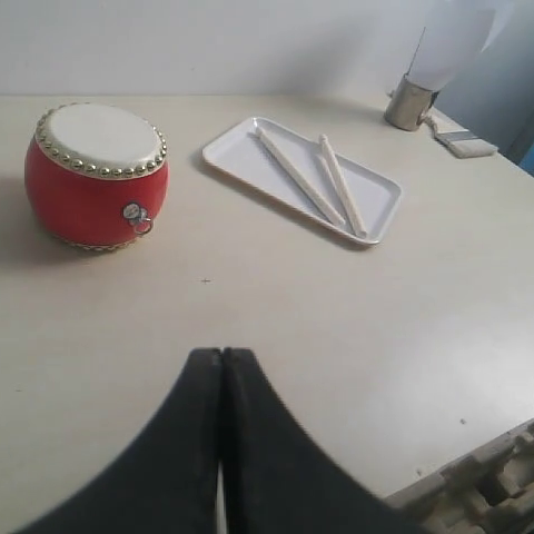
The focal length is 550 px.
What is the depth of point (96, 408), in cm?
40.7
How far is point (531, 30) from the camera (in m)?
1.12
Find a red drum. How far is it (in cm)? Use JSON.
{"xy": [96, 158], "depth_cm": 46.8}
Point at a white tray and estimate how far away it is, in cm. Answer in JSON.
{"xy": [237, 152], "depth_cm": 75.2}
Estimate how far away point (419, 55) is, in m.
0.88
